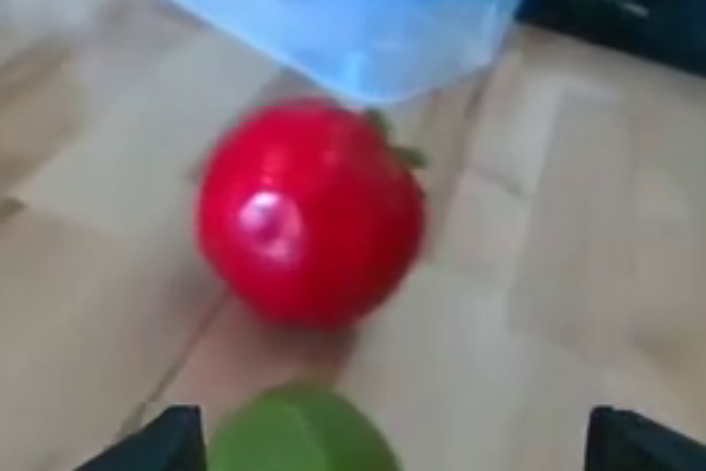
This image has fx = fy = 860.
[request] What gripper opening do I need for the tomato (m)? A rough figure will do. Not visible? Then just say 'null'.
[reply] About 0.06 meters
